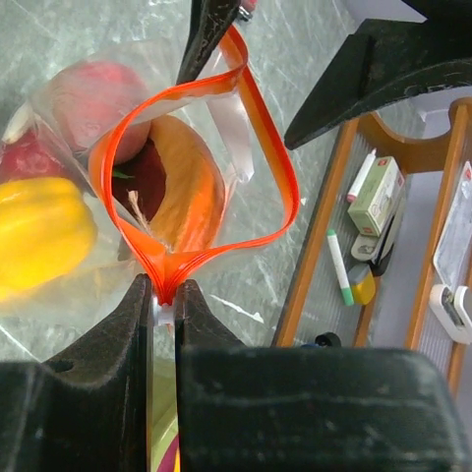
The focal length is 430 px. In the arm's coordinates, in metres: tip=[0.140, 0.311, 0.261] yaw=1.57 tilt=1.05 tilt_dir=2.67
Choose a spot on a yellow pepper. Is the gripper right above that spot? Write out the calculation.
Yellow pepper: at (24, 235)
Where the gripper would land: (32, 265)
Error right in the picture: about -0.005 m
Error up in the picture: about 0.018 m
Picture right, in the arm's axes = (cos(yaw), sin(yaw)) = (cos(1.57), sin(1.57)) = (0.001, 1.000)
Picture up, in the arm's axes = (-sin(yaw), cos(yaw)) = (-1.000, 0.001)
Move = error right * picture right + error up * picture up = -0.005 * (0.001, 1.000) + 0.018 * (-1.000, 0.001) = (-0.018, -0.005) m
Target = tip + move = (0.140, 0.311) + (-0.018, -0.005) = (0.122, 0.306) m
Distance to move = sqrt((-0.018)^2 + (-0.005)^2) = 0.019 m
Lined up (within 0.02 m)? 0.019 < 0.02, so yes
